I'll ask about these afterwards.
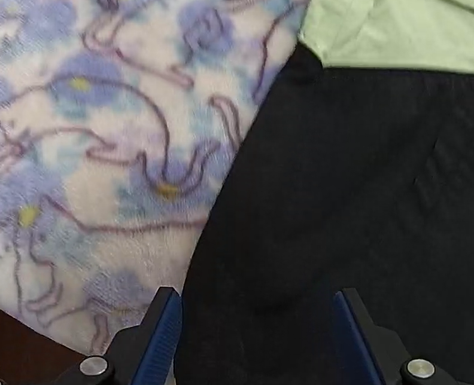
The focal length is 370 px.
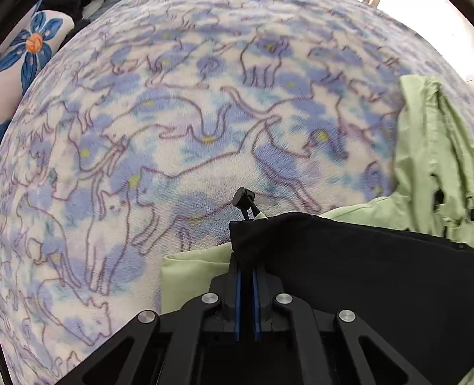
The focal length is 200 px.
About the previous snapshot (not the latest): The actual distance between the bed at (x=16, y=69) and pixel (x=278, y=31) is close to 19.9cm.
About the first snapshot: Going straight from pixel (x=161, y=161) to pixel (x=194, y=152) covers 2.2cm.
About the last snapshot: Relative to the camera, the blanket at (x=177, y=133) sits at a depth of 19.3cm.
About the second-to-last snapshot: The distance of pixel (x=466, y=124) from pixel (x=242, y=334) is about 23.1cm.
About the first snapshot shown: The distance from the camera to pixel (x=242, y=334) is 21.5cm.
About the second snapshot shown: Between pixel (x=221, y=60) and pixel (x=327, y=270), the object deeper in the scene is pixel (x=221, y=60).
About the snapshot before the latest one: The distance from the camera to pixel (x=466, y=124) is 24.9cm.
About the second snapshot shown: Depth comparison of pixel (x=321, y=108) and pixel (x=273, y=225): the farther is pixel (x=321, y=108).
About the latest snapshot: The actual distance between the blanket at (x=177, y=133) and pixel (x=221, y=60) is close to 12.5cm.
